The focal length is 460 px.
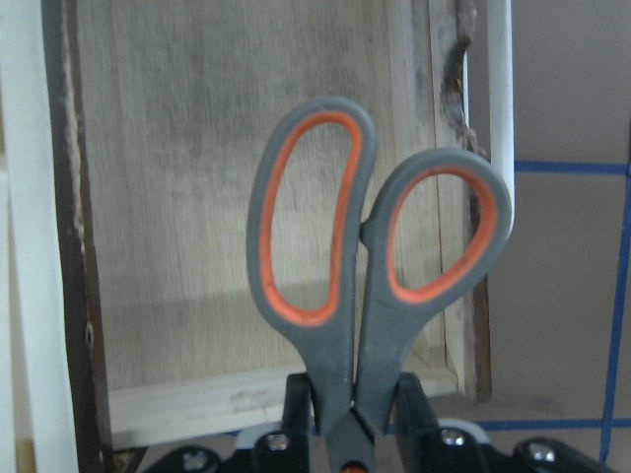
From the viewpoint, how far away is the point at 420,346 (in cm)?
27.5

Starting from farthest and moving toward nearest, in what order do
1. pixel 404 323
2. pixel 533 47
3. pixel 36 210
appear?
pixel 533 47 > pixel 36 210 > pixel 404 323

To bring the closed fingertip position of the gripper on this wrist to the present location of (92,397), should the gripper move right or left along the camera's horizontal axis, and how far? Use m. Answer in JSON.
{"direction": "left", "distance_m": 0.106}

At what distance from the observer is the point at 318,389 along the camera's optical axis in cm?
14.3

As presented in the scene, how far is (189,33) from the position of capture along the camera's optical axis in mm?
254

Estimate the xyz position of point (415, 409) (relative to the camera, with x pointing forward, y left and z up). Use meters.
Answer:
(0.131, -0.028, -0.049)

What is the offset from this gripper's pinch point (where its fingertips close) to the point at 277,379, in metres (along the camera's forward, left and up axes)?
(0.104, 0.035, -0.024)

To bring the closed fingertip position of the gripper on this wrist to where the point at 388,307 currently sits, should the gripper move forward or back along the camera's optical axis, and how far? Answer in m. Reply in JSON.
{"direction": "back", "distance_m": 0.022}

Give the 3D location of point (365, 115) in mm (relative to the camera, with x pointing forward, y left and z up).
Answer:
(140, -15, 37)

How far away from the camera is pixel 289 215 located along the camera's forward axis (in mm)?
276

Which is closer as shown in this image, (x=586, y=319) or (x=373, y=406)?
(x=373, y=406)

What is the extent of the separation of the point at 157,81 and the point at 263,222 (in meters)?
0.156

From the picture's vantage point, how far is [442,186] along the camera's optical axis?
0.246 meters

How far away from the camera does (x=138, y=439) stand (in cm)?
22.8

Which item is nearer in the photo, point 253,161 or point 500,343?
point 253,161

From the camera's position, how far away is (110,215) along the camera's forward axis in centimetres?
25.9

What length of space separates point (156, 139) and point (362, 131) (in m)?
0.160

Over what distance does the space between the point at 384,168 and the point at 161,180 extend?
0.434ft

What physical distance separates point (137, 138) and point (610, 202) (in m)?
0.403

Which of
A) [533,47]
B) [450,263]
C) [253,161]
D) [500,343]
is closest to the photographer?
[450,263]

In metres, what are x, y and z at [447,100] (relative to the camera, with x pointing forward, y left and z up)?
(0.233, -0.066, 0.070)

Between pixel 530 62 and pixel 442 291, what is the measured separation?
1.114 ft

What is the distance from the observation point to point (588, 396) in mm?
440

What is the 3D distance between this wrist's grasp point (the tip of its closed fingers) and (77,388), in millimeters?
111

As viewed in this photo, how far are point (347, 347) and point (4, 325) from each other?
0.114m

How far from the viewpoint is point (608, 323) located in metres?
0.432

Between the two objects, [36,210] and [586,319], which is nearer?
[36,210]
